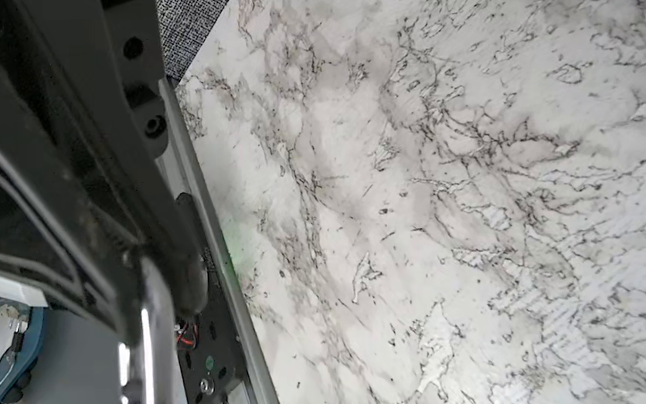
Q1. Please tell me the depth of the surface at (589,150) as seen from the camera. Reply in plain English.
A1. The photo places the surface at (589,150) at a depth of 0.288 m.

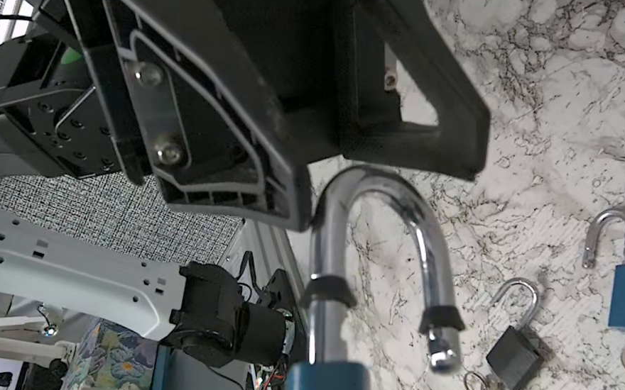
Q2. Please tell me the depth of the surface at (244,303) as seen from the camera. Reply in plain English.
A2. The photo places the surface at (244,303) at a depth of 0.537 m.

